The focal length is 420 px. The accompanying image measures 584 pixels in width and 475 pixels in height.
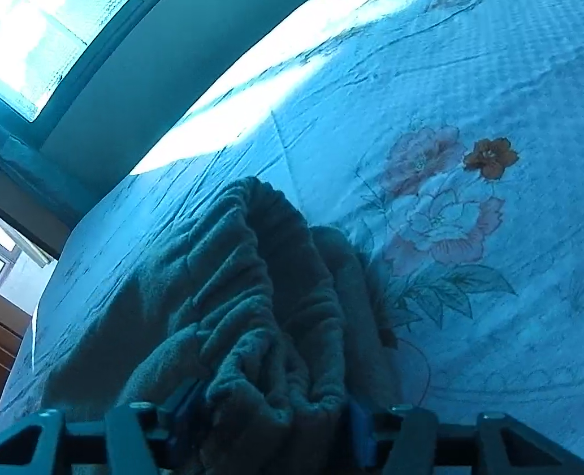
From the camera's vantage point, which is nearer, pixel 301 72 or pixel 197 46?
pixel 301 72

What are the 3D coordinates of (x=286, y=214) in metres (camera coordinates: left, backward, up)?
(0.002, -0.181, 0.010)

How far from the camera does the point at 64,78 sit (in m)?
1.566

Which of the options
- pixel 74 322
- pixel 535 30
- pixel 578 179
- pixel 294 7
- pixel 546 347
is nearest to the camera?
pixel 546 347

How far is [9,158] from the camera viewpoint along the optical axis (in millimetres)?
1502

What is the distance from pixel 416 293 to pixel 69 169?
6.163 ft

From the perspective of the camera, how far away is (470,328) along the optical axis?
15.1 centimetres

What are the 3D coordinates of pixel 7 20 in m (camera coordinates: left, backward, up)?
(1.351, -1.515, 1.122)

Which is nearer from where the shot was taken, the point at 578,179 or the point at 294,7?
the point at 578,179

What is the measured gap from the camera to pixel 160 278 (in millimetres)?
208

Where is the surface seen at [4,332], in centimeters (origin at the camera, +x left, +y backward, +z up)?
(176.8, -210.4, -53.2)

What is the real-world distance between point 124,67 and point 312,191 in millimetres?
1575

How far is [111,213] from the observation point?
1.046 meters

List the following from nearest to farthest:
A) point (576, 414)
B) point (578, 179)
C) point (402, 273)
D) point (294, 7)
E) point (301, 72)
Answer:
point (576, 414)
point (578, 179)
point (402, 273)
point (301, 72)
point (294, 7)

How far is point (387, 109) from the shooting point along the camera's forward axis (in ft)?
1.010

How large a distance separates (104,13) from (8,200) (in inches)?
39.17

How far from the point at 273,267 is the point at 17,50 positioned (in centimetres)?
217.5

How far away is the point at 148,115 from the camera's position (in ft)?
5.395

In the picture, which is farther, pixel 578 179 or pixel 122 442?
pixel 578 179

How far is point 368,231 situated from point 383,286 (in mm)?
43

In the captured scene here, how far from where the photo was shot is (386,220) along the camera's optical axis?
0.229 metres

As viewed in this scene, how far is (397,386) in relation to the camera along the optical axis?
0.151 meters

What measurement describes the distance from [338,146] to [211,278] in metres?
0.199
